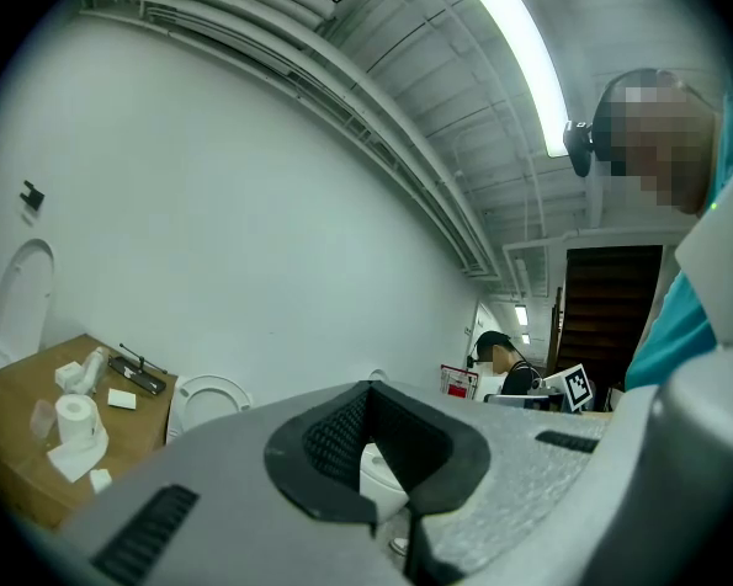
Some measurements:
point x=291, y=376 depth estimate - 1.1 meters
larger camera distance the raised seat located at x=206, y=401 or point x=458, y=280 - Point x=458, y=280
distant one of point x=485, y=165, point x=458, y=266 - Point x=458, y=266
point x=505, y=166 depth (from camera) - 1.3 meters
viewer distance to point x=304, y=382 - 1.1 meters
